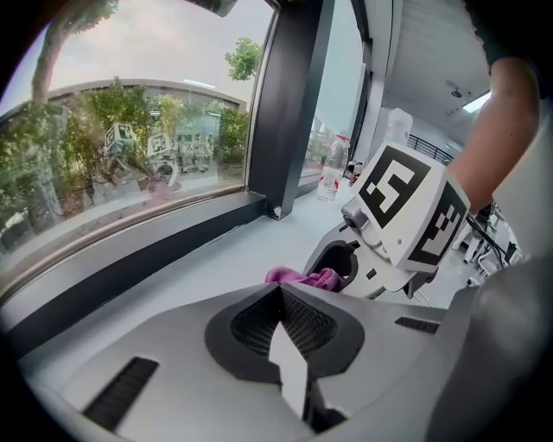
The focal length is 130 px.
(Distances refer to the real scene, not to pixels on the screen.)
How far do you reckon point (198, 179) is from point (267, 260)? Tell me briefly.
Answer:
Around 0.215 m.
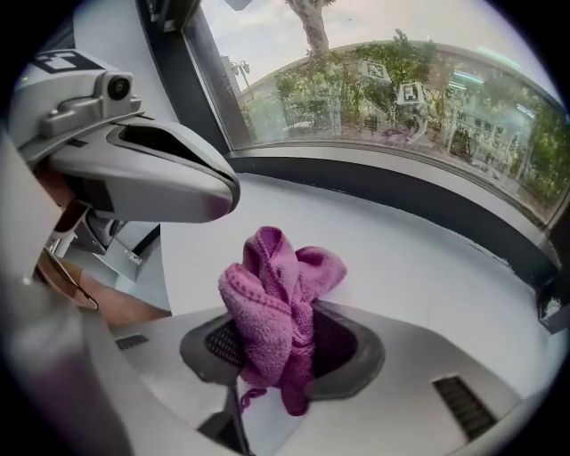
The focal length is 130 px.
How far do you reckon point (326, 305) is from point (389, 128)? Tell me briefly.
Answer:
Around 0.255 m.
